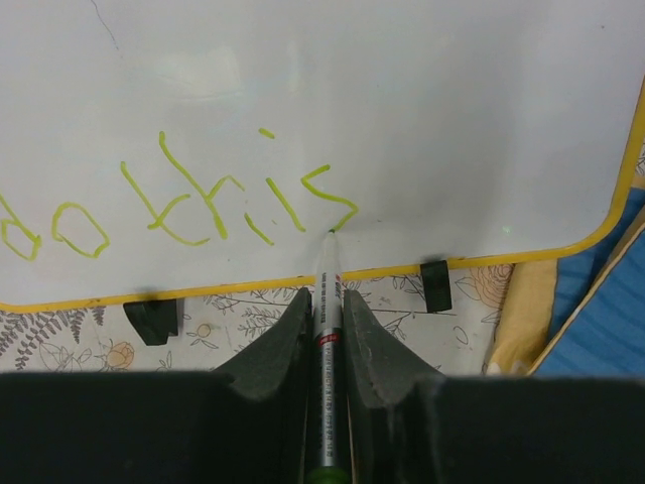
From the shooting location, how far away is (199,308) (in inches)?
10.54

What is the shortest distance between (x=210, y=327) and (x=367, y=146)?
153mm

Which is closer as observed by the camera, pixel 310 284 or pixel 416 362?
pixel 416 362

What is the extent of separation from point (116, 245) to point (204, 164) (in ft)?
0.23

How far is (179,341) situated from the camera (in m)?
0.27

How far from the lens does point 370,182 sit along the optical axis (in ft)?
0.61

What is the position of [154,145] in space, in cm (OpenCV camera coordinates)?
(-6.8, -3.9, 17.9)

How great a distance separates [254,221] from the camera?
0.670ft

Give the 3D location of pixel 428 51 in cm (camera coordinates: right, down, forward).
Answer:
(3.6, -6.5, 14.8)

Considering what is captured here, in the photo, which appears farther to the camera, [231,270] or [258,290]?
[258,290]

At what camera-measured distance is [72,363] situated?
27.8 centimetres

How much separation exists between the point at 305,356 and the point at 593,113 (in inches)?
5.61

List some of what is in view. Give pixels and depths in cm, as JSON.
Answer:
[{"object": "marker", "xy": [330, 273], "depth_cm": 16.2}]

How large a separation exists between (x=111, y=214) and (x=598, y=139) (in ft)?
0.69

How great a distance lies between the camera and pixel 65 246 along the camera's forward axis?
220mm

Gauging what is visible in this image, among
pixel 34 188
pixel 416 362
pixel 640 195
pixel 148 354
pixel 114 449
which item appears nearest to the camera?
pixel 114 449

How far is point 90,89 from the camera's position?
0.16 metres

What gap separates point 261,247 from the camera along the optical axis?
8.46 inches
